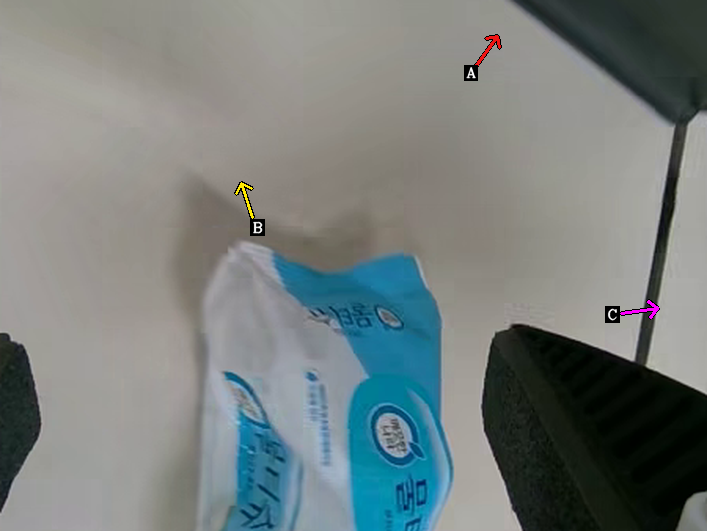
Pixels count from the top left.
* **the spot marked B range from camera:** 20.8 centimetres.
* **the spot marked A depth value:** 28.2 centimetres.
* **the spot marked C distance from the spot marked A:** 20.7 centimetres.
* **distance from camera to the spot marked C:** 38.9 centimetres.
